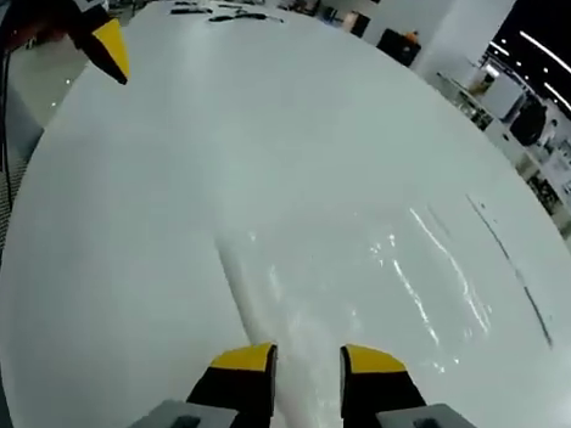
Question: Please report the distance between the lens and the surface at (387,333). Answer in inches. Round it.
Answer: 7 inches

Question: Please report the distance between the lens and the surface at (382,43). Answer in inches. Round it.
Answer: 79 inches

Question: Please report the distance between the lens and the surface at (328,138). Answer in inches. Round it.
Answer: 12 inches

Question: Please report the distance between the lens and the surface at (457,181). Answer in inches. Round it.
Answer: 15 inches

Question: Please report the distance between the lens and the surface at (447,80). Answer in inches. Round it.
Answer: 72 inches

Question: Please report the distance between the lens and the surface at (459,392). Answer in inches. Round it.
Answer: 6 inches

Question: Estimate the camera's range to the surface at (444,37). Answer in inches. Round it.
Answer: 62 inches

